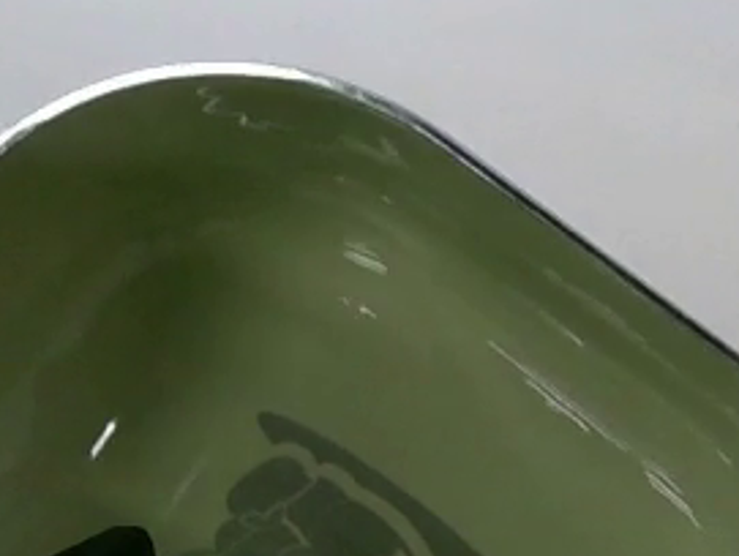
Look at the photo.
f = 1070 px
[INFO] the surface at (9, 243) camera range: 6.1 in.
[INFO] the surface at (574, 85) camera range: 14.9 in.
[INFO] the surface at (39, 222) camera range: 6.1 in.
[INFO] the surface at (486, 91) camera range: 15.4 in.
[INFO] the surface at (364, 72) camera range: 16.2 in.
